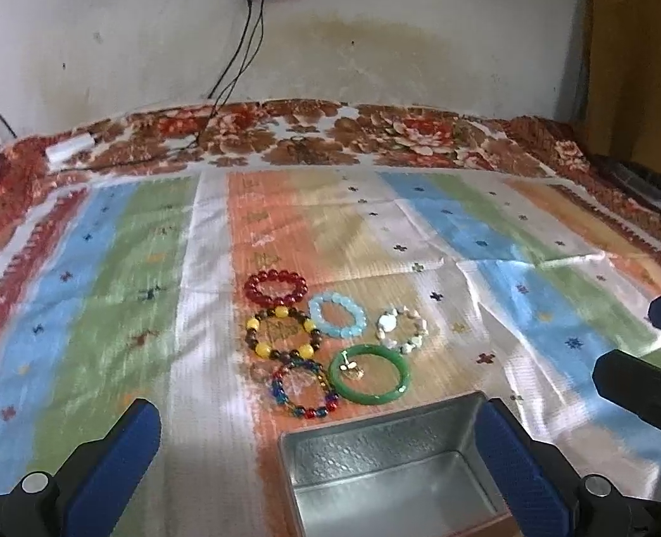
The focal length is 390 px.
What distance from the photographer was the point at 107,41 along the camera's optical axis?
0.85 m

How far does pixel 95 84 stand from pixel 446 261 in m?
1.09

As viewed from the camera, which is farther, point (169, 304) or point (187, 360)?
point (169, 304)

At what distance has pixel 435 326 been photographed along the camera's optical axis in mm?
410

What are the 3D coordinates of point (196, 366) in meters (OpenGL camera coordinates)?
(-0.121, -0.087, -0.329)

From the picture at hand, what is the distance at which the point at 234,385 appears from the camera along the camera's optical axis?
1.036ft

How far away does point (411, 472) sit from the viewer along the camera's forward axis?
254 millimetres

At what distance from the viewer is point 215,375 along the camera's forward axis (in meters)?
0.32

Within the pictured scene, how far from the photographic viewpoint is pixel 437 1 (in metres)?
0.99

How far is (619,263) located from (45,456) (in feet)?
2.84

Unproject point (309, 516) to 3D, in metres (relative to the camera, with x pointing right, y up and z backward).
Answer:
(-0.013, -0.164, -0.221)

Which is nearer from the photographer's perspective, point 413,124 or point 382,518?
point 382,518

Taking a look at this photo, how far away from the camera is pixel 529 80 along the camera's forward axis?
1.18 m

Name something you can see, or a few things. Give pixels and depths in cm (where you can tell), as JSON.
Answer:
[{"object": "striped cloth", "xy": [108, 322], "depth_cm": 36.8}, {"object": "green bangle", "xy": [369, 375]}, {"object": "open metal tin", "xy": [393, 486], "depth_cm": 24.4}]

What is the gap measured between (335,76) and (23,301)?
1.01 meters

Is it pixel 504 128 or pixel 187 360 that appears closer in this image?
pixel 187 360

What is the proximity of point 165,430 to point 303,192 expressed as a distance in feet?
1.68

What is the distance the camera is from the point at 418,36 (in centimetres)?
104.9
